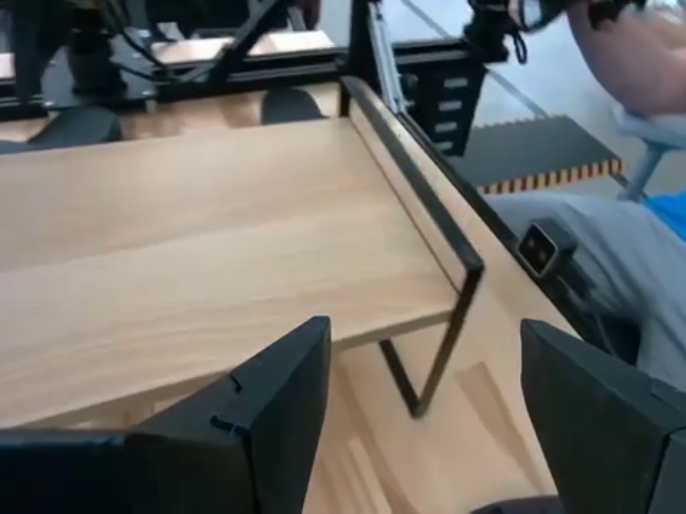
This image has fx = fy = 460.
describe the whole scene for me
A pale wooden shelf with a black metal frame stands on a light wood tabletop, with two dark gripper fingers in the foreground. Behind it are black metal bars and cables, and a person in grey trousers is partly visible on the right. A dark mat with a striped edge lies on the floor in the background.
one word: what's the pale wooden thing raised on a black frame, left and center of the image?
Shelf
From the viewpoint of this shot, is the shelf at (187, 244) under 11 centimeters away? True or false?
false
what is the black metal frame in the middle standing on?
It's standing on a light wooden tabletop.
